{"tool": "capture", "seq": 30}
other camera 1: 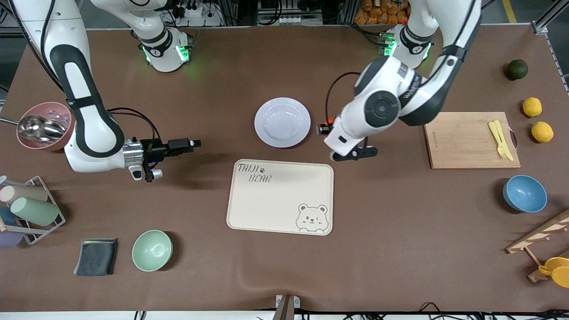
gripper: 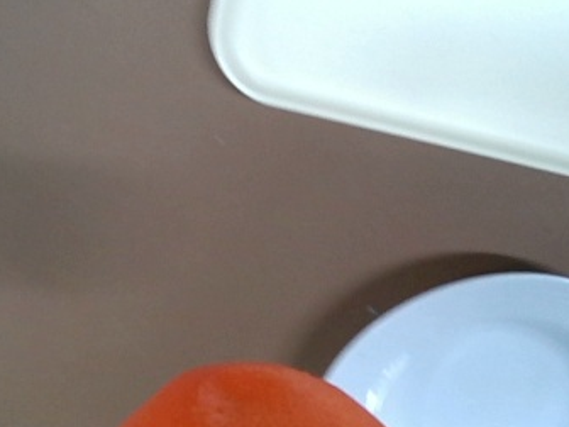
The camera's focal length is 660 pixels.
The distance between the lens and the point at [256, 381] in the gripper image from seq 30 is 13.9 cm.
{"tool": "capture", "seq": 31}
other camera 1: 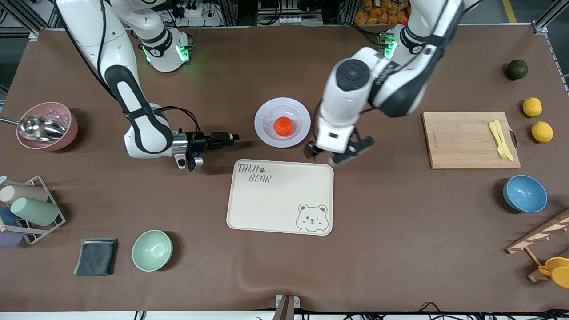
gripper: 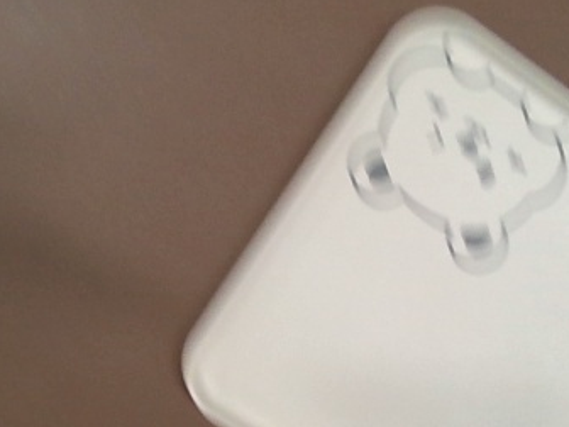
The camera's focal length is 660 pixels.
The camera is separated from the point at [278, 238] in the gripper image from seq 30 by 36.4 cm.
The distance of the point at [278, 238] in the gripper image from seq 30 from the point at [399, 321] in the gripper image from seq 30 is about 8.3 cm.
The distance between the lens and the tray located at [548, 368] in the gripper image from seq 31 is 38.1 cm.
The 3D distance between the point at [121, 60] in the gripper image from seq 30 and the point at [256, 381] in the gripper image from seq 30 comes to 22.9 cm.
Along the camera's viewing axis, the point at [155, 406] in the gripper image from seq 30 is 13.8 cm out.
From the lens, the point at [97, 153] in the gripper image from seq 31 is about 37.7 cm away.
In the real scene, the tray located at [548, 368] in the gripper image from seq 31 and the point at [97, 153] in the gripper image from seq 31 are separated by 29.1 cm, point to point.
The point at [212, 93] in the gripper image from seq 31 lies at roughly 37.9 cm from the camera.
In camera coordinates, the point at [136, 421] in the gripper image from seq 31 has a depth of 37.7 cm.
